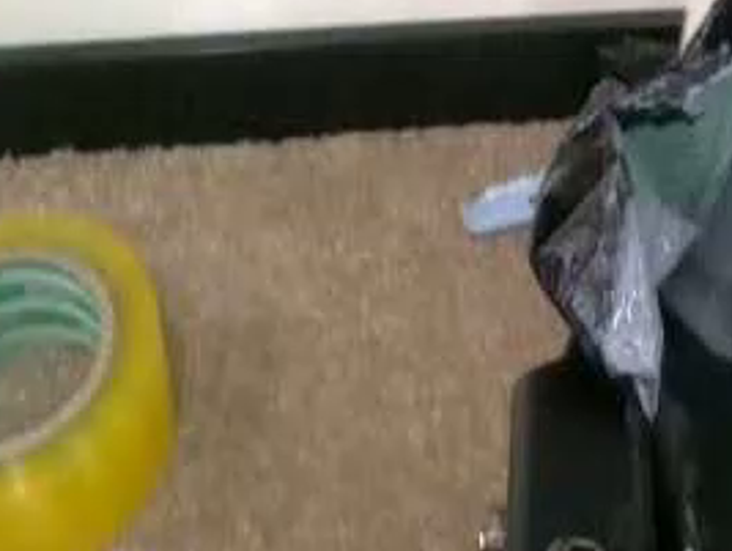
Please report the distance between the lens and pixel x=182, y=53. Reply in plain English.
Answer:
The depth at pixel x=182, y=53 is 484 millimeters.
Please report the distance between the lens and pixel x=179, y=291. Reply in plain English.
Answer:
The depth at pixel x=179, y=291 is 462 millimeters.
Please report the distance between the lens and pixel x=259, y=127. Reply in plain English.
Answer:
The depth at pixel x=259, y=127 is 507 millimeters.
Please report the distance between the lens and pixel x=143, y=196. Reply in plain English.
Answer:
The depth at pixel x=143, y=196 is 494 millimeters.
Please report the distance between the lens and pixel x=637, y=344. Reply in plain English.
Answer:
The depth at pixel x=637, y=344 is 108 millimeters.
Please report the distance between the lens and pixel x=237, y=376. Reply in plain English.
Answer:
The depth at pixel x=237, y=376 is 436 millimeters.
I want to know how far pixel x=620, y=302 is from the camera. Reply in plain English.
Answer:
The photo places pixel x=620, y=302 at a depth of 109 millimeters.
